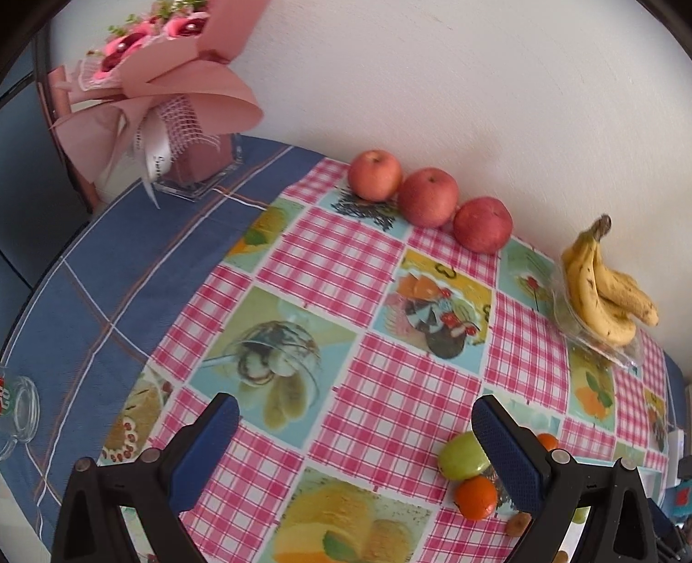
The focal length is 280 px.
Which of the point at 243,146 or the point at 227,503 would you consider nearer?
the point at 227,503

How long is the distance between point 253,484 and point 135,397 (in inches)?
5.39

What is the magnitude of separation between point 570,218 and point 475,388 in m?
0.30

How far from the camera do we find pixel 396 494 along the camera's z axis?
0.18 meters

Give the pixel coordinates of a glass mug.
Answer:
(9, 414)

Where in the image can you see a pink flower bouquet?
(160, 77)

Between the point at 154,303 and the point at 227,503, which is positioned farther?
the point at 154,303

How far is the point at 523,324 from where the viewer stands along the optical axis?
0.927 ft

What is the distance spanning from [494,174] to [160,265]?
0.45m

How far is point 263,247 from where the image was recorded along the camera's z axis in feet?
0.98

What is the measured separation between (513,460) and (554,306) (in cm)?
29.4

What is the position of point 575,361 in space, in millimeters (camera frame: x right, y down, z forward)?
(296, 93, 262)

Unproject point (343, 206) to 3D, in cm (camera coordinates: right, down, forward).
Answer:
(-0.4, -9.7, 35.4)

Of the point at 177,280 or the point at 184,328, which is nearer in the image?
the point at 184,328

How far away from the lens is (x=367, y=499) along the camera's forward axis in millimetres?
172

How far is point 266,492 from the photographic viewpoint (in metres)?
0.17

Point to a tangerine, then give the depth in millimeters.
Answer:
(475, 498), 150 millimeters

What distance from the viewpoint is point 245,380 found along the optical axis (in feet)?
0.72

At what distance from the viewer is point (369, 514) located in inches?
6.48

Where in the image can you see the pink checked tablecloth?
(385, 403)

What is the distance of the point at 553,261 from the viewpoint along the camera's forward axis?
0.36 meters
